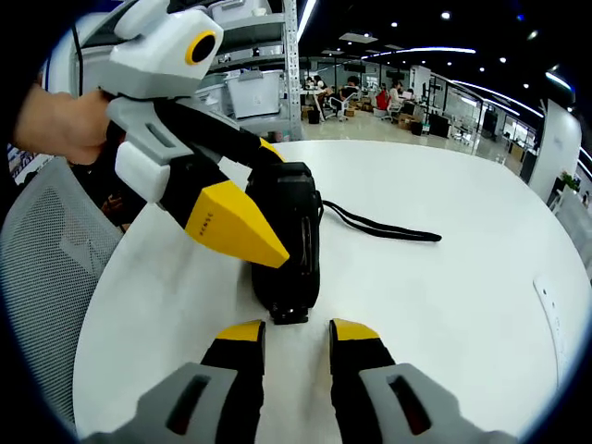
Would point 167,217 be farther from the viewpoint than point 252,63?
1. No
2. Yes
1

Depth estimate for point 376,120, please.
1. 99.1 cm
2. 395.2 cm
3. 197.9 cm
2

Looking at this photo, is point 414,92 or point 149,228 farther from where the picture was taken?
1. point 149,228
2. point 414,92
2

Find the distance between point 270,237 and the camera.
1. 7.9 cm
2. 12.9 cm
1

